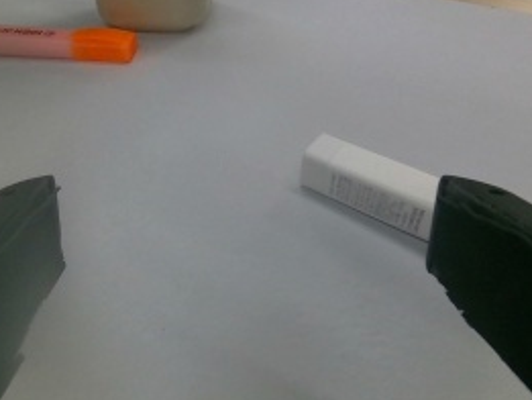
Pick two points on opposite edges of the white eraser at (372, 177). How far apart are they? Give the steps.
Actual size ~ 2.4 cm
Edges: (360, 211), (382, 155)
Apparent size = sqrt((382 - 360)**2 + (211 - 155)**2) = 60 px
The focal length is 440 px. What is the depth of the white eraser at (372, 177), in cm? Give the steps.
Depth = focal length * actual size / apparent size = 440 * 2.4 / 60 = 17.6 cm
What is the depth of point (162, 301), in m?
0.16
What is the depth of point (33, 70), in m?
0.29
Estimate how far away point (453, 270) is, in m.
0.09
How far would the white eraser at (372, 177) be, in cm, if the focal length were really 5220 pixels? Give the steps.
Depth = focal length * actual size / apparent size = 5220 * 2.4 / 60 = 208.8 cm
